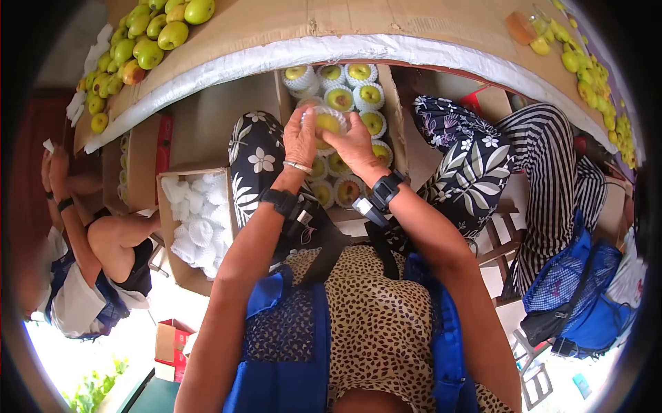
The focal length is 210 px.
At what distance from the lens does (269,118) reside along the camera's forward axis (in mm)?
395

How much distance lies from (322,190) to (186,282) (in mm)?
566

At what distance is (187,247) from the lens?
54.6 cm

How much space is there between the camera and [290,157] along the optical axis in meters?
0.327

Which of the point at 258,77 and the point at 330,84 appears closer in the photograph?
the point at 330,84

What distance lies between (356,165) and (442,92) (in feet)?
1.851

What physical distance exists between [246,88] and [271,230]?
0.669m

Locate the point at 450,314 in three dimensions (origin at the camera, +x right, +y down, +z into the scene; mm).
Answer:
(118, 98, 164)

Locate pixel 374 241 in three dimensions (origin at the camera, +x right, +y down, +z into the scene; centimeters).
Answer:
(8.0, 4.9, 36.8)

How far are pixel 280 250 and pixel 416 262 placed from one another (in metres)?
0.233

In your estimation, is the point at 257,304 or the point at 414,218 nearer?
the point at 257,304

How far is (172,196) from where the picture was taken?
49.8 cm

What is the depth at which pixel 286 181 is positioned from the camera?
0.313m

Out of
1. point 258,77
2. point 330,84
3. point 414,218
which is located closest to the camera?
point 414,218

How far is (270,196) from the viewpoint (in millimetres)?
310

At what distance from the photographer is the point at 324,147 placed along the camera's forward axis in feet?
1.181

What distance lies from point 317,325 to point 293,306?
0.104 ft

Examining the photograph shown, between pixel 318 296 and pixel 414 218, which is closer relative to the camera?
pixel 318 296

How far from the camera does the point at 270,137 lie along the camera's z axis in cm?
37.7

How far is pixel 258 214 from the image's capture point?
0.287 m

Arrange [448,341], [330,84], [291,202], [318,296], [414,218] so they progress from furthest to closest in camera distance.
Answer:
[330,84] → [291,202] → [414,218] → [318,296] → [448,341]

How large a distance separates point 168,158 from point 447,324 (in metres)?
1.004

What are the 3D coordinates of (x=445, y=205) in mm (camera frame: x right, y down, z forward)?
(199, -14, 322)
